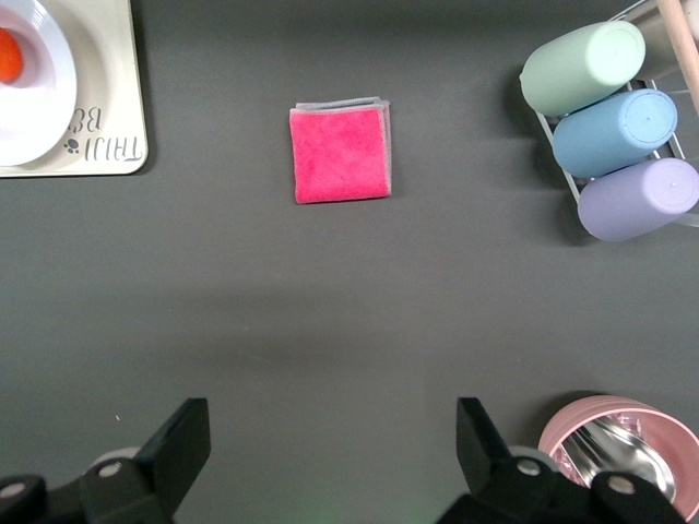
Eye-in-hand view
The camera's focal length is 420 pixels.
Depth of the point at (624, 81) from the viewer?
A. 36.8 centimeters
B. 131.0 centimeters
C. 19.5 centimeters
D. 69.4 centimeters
A
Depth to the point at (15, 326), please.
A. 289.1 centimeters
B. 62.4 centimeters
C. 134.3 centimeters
B
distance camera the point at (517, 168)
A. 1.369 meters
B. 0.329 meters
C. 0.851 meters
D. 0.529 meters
D
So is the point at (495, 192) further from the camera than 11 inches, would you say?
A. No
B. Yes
B
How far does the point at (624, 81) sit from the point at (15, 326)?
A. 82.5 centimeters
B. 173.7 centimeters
A
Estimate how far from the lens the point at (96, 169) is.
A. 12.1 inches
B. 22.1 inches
B
